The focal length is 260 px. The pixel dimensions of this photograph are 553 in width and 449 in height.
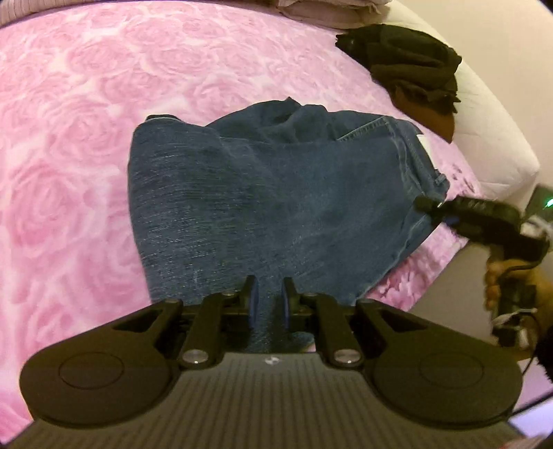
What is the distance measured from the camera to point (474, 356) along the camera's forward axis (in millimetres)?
46

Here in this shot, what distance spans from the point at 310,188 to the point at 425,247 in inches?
9.84

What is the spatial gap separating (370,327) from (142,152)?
186 millimetres

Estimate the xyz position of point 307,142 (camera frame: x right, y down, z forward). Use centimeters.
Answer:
(4.0, -8.8, 28.1)

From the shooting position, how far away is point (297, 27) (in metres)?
0.64

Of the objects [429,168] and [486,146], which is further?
[486,146]

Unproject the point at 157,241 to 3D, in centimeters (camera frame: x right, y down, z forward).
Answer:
(-7.8, 1.5, 16.4)

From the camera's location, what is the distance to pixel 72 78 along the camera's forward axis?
0.811ft

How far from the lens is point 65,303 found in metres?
0.15

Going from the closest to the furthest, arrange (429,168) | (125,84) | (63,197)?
(63,197)
(125,84)
(429,168)

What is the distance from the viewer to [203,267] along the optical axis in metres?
0.17

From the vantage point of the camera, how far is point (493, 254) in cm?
21.3

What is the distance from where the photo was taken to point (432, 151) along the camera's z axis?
1.879 ft

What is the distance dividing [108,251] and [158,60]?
0.33 m

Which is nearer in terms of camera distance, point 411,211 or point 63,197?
point 63,197

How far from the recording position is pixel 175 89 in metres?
0.31

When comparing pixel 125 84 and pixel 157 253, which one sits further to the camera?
pixel 125 84

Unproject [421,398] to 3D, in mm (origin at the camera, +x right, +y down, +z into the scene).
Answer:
(33, 39, 39)

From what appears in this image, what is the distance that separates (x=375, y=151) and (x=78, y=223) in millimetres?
363

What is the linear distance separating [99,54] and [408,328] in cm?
50.4

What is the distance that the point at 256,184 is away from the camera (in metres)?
0.22

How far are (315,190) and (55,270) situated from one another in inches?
10.12

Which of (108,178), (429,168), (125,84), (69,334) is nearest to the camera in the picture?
(69,334)
